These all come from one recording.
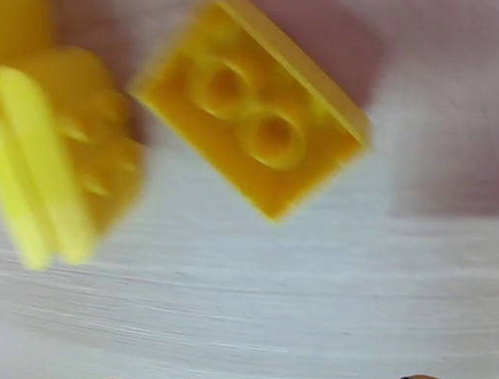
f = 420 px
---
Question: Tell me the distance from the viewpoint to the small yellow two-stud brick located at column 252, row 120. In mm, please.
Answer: approximately 91 mm

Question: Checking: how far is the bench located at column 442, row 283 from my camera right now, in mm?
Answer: approximately 119 mm

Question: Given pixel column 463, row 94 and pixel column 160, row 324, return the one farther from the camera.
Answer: pixel column 160, row 324

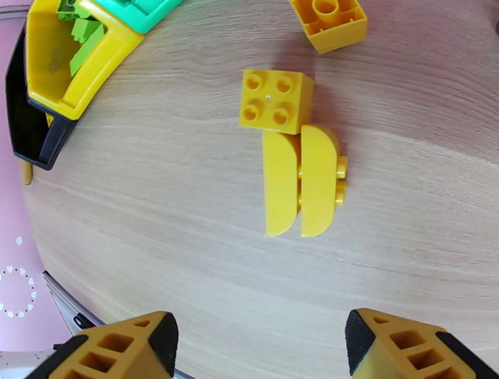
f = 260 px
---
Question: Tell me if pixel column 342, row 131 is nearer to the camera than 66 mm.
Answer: no

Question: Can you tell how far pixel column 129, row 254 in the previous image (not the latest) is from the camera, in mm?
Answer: approximately 151 mm

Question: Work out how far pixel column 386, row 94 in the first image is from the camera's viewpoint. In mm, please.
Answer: approximately 101 mm

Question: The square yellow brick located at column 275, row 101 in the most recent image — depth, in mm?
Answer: approximately 124 mm

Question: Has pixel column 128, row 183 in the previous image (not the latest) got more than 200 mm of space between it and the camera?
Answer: no

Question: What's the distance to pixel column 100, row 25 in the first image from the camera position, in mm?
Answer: approximately 114 mm

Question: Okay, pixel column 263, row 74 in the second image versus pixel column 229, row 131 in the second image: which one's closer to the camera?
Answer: pixel column 263, row 74 in the second image

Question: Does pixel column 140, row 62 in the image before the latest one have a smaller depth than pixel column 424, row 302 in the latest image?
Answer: yes

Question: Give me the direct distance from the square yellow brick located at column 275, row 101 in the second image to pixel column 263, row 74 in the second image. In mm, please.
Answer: approximately 16 mm

